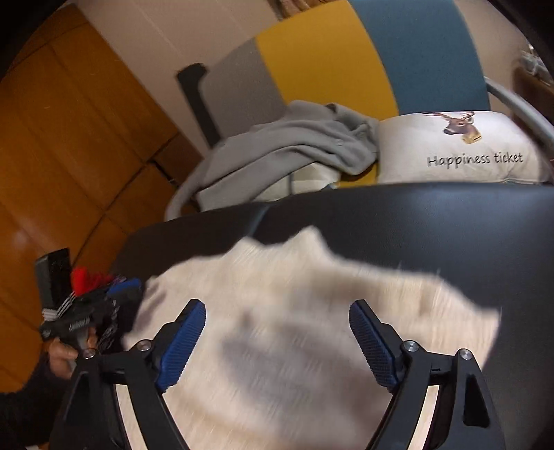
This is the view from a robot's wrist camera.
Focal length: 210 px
What distance separates the surface at (226, 122) from the camera? Roughly is fine.
Answer: 838 mm
How far from the camera would you say the surface at (137, 191) is? Roughly is fine.
Answer: 1012 mm
So how far away from us is the surface at (163, 385) in this picture? Roughly is fine.
Answer: 56 mm
What distance is the surface at (193, 194) from the camera at? Roughly is fine.
Answer: 787 mm
How far off is the surface at (413, 85) from whoever took this picture? Roughly is fine.
Answer: 414 mm
Of the surface at (295, 344) and the surface at (142, 250), which lies nearer to the camera?
Answer: The surface at (295, 344)
How far apart are the surface at (193, 194) and the surface at (137, 191) in real space, point to point? Roughly is fine.
Answer: 525 mm
